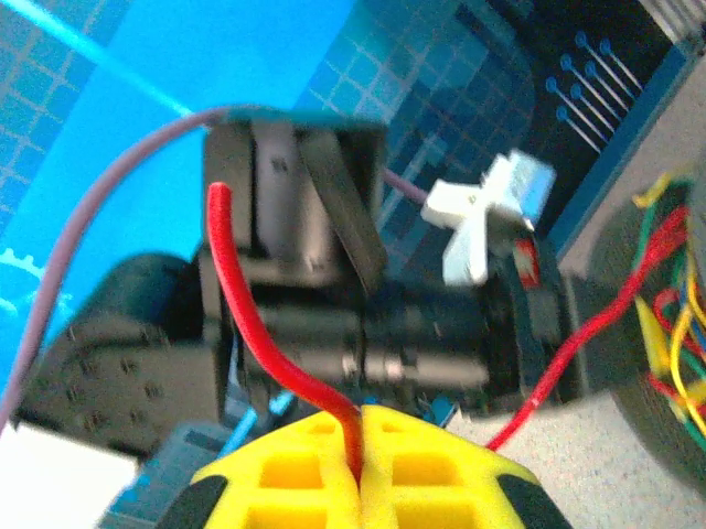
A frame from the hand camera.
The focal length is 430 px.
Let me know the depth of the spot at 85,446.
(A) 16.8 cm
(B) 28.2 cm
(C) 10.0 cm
(A) 16.8 cm
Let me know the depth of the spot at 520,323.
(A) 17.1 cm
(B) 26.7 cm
(A) 17.1 cm
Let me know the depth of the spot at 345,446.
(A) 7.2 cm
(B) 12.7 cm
(A) 7.2 cm
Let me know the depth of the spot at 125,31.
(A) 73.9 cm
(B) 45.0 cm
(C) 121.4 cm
(B) 45.0 cm
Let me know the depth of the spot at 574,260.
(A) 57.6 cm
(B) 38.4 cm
(A) 57.6 cm
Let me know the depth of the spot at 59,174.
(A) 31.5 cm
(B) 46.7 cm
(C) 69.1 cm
(B) 46.7 cm
